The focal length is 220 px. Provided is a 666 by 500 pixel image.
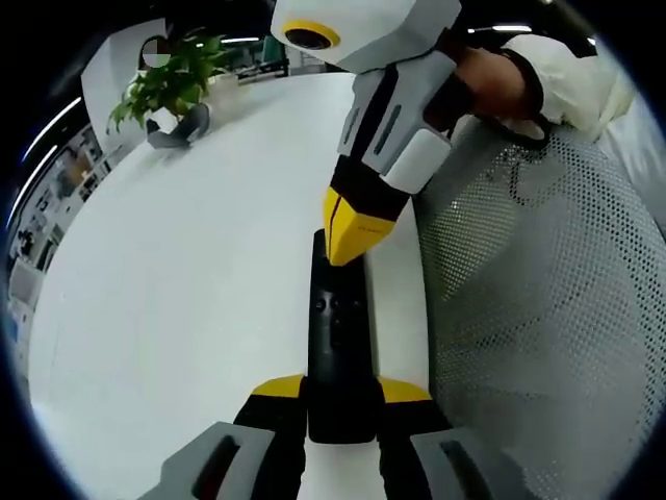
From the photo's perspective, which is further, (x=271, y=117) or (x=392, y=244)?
(x=271, y=117)

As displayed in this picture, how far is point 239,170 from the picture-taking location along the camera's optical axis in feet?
0.86

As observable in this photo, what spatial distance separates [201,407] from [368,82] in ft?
0.78

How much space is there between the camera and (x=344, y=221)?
0.12m

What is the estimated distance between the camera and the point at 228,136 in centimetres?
35.1

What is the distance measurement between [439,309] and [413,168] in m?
0.11

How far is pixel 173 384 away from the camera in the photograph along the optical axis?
0.368 ft

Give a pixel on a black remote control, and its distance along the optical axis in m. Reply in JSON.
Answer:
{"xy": [339, 339], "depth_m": 0.128}

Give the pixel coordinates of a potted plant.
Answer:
[172, 89]

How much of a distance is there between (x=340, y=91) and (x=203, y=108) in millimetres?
424

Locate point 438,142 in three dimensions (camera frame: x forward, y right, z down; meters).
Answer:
(0.072, 0.038, -0.049)

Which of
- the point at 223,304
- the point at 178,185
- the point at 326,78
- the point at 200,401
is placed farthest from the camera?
the point at 326,78

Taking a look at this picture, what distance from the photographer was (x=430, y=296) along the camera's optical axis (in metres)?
0.16

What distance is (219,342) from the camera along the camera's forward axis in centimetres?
13.6

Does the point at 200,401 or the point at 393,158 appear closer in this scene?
the point at 393,158

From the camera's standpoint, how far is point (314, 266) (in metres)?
0.16

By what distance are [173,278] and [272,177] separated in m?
0.16

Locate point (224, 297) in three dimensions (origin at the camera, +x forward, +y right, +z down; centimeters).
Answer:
(15.6, -9.5, 2.5)

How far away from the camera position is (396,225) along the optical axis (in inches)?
7.67
